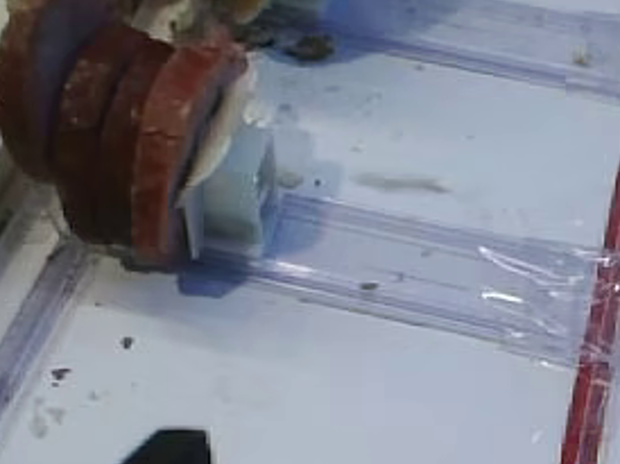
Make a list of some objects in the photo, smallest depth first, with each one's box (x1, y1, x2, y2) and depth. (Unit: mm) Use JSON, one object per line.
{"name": "sausage slice", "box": [131, 32, 249, 265], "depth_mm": 303}
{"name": "sausage slice", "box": [97, 41, 174, 247], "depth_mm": 305}
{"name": "sausage slice", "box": [50, 23, 163, 244], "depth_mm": 305}

